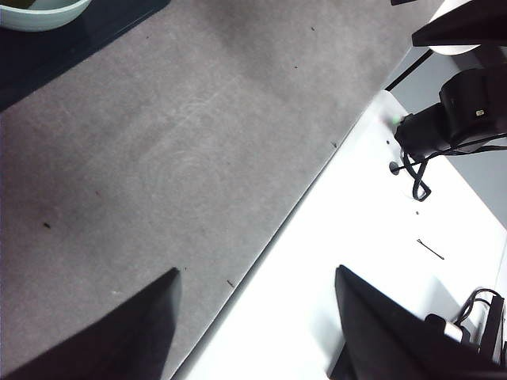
1. What lateral offset separates the bowl located at (46, 15) from the gripper's fingertips?
A: 6.2 inches to the left
B: 6.2 inches to the right
A
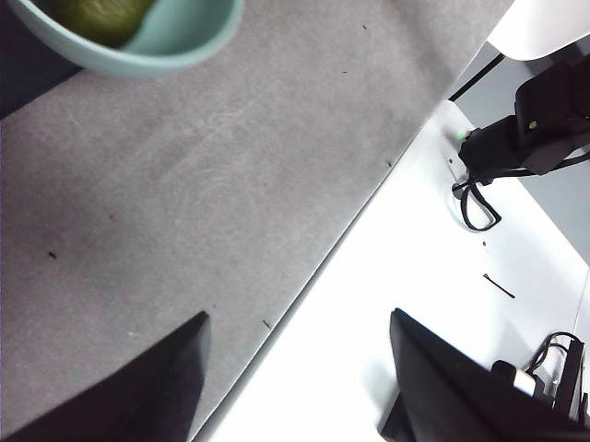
2. What lateral offset separates the bowl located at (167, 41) from the gripper's fingertips?
A: 3.6 inches to the left
B: 3.6 inches to the right
A
